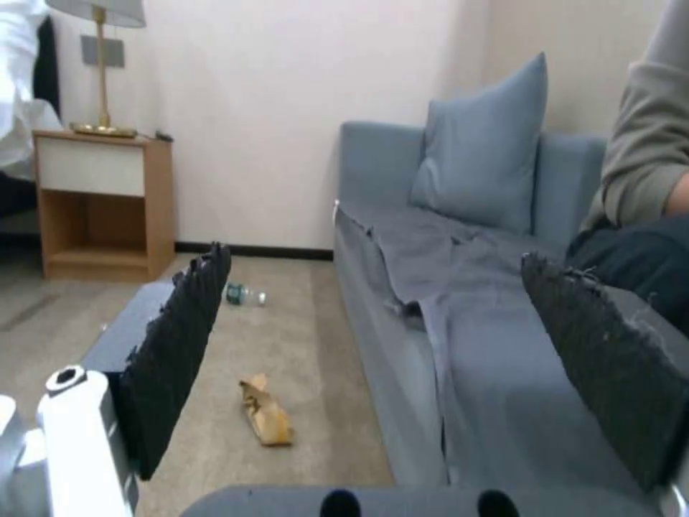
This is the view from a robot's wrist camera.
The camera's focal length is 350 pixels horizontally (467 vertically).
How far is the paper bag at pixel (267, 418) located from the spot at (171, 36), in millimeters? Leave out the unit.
1527
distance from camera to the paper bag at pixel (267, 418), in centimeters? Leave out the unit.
80.5
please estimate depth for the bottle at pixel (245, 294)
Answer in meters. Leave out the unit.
1.395
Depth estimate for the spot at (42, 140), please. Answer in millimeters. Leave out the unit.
1301
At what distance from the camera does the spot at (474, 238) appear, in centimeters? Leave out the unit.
107.8
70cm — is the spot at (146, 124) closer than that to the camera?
Nope.
